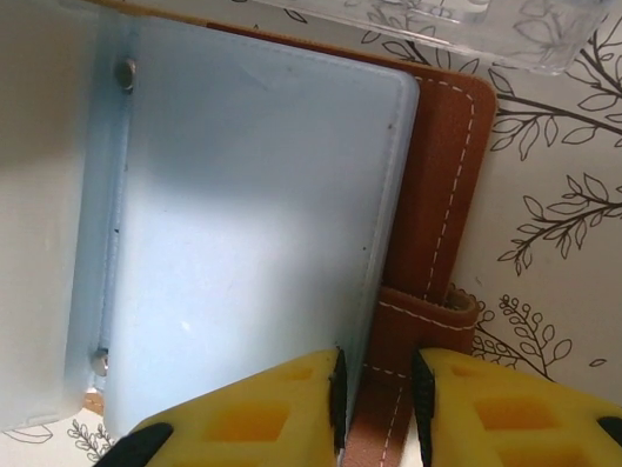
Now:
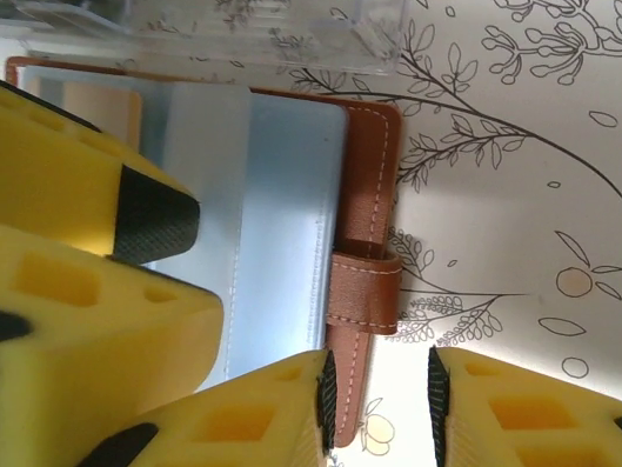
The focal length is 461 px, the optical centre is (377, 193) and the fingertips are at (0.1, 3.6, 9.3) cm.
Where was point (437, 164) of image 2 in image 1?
[605, 222]
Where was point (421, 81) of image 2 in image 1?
[604, 94]
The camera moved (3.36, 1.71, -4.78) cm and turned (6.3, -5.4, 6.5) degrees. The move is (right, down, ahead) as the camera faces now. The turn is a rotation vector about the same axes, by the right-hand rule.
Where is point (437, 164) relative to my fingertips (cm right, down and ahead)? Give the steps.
Match in image 1: (605, 222)
Lens distortion: small
Without the rotation = (605, 222) rotated by (-6.3, 5.4, -6.5) degrees = (670, 246)
Shift in x = 670 - 437 = 233 px
Pixels from centre = 670 - 377 = 293 px
Depth = (focal length * move right - pixels from centre * move ahead) / shift = (461 * 3.36 - 293 * (-4.78)) / 233 = (1548.96 - (-1400.54)) / 233 = 2949.5 / 233 = 12.7 cm
Right of the camera = (x - centre x) * depth / focal length = (437 - 377) * 12.7 / 461 = 1.7 cm
Down from the camera = (y - centre y) * depth / focal length = (164 - 193) * 12.7 / 461 = -0.8 cm
Offset = (right, down, depth) - fingertips = (1.7, -0.8, 12.7) - (0.1, 3.6, 9.3) = (1.6, -4.4, 3.4) cm
Between the fingers? no
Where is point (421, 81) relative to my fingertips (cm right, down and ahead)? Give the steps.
Match in image 1: (604, 94)
Lens distortion: small
Without the rotation = (604, 94) rotated by (-6.3, 5.4, -6.5) degrees = (645, 114)
Shift in x = 645 - 421 = 224 px
Pixels from centre = 645 - 377 = 268 px
Depth = (focal length * move right - pixels from centre * move ahead) / shift = (461 * 3.36 - 268 * (-4.78)) / 224 = (1548.96 - (-1281.04)) / 224 = 2830 / 224 = 12.6 cm
Right of the camera = (x - centre x) * depth / focal length = (421 - 377) * 12.6 / 461 = 1.2 cm
Down from the camera = (y - centre y) * depth / focal length = (81 - 193) * 12.6 / 461 = -3.1 cm
Offset = (right, down, depth) - fingertips = (1.2, -3.1, 12.6) - (0.1, 3.6, 9.3) = (1.1, -6.7, 3.3) cm
Between the fingers? no
